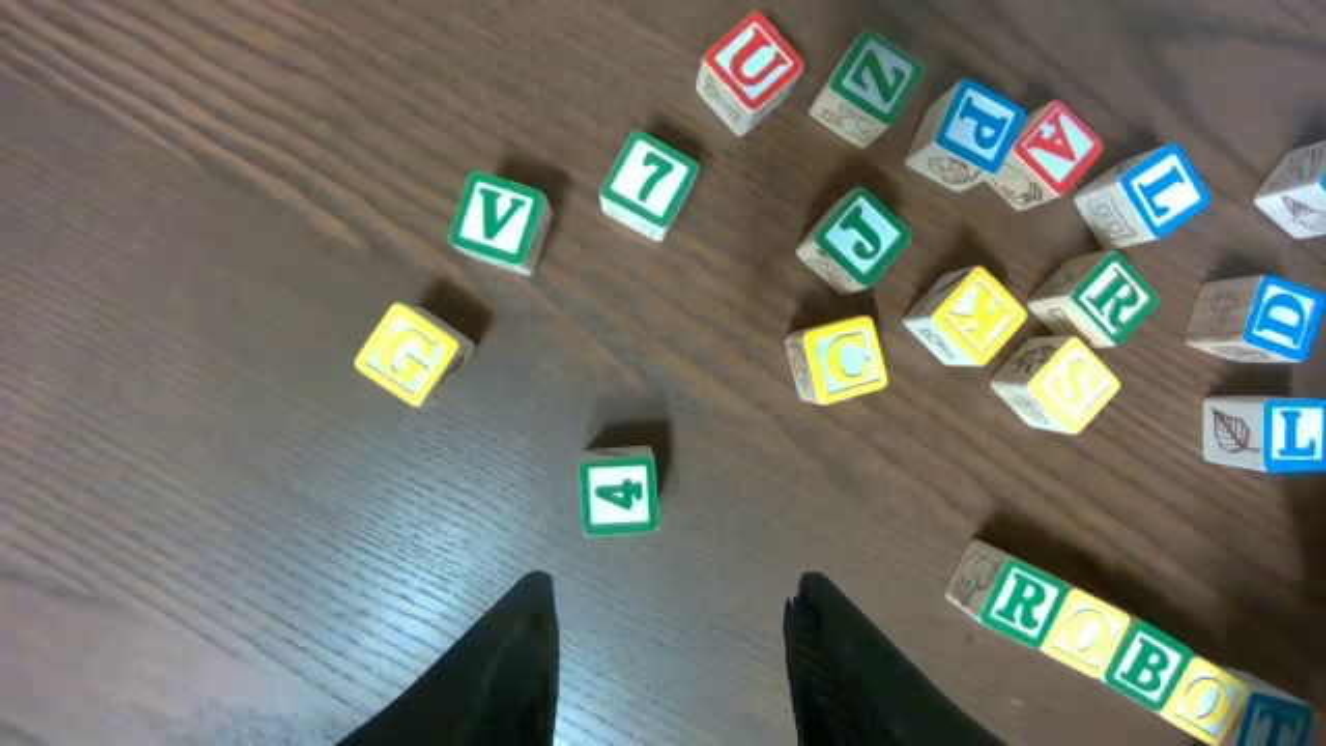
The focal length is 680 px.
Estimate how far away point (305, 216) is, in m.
0.284
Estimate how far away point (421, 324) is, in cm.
25.8
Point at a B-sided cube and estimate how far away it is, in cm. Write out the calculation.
Position in the image: (964, 320)
Edge pixels: (932, 352), (999, 284)
Size in the image = √((999 − 932)² + (352 − 284)²) = 95 px
Real size ≈ 3.8 cm
Distance from the camera = focal length × real size / size in the image = 680 × 3.8 / 95 = 27.2 cm
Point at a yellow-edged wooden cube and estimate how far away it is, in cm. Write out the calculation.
Position in the image: (1057, 384)
Edge pixels: (1020, 350), (1091, 417)
Size in the image = √((1091 − 1020)² + (417 − 350)²) = 98 px
Real size ≈ 3.9 cm
Distance from the camera = focal length × real size / size in the image = 680 × 3.9 / 98 = 27.1 cm
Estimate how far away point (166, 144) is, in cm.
28.0
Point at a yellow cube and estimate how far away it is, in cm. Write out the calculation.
Position in the image: (417, 351)
Edge pixels: (389, 391), (436, 320)
Size in the image = √((436 − 389)² + (391 − 320)²) = 85 px
Real size ≈ 3.3 cm
Distance from the camera = focal length × real size / size in the image = 680 × 3.3 / 85 = 26.4 cm
